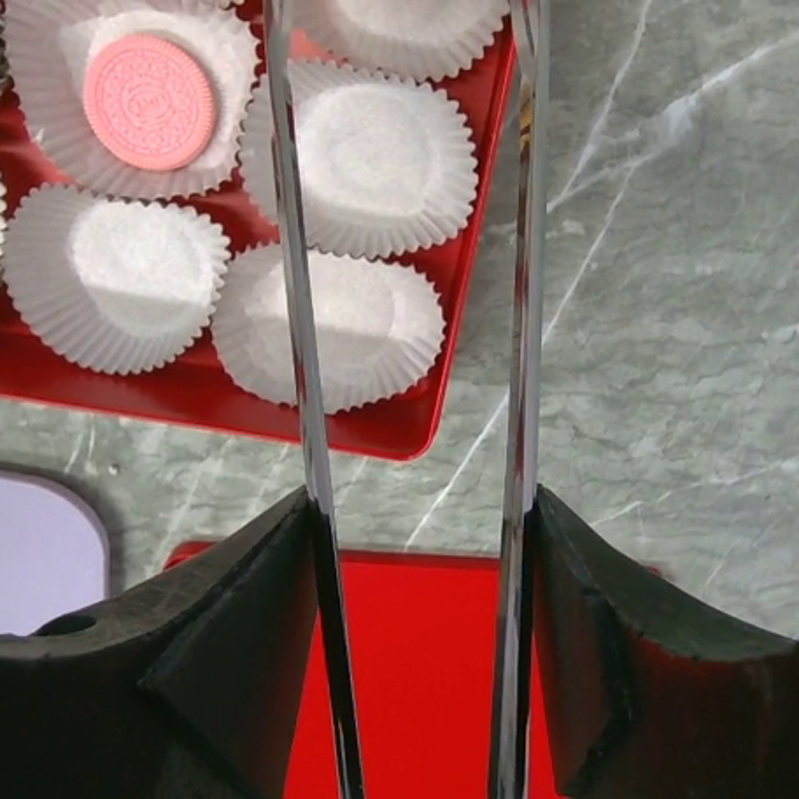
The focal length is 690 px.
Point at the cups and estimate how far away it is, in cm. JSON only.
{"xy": [374, 158], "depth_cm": 24.9}
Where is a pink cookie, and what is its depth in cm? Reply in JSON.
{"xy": [148, 97], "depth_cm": 24.3}
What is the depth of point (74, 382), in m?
0.254
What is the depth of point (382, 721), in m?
0.377
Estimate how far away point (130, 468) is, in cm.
31.5
